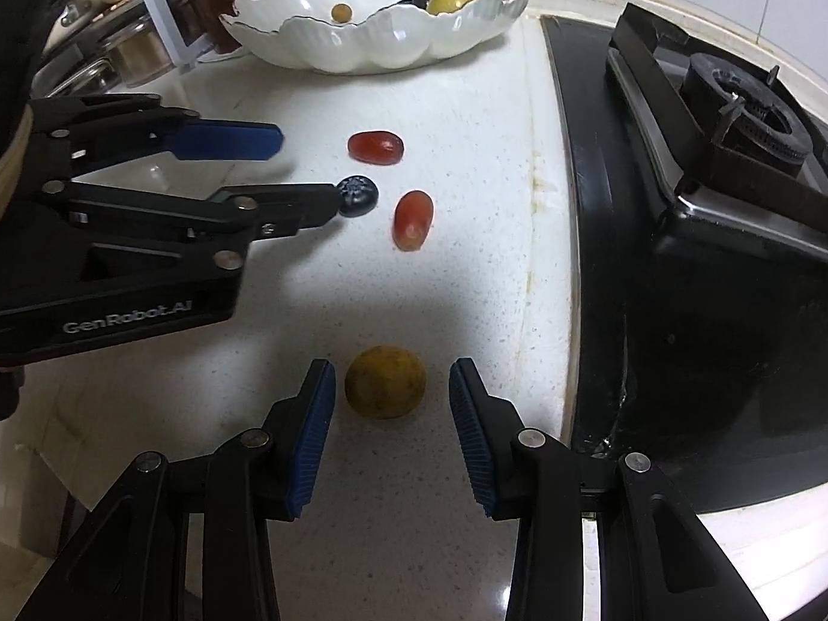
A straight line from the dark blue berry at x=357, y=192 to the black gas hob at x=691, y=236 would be 6.9 inches long.
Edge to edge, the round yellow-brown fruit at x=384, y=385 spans 1.1 inches.
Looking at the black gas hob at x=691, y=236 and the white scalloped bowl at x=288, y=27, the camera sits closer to the black gas hob.
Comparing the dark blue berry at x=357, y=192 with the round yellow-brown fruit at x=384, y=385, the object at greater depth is the dark blue berry.
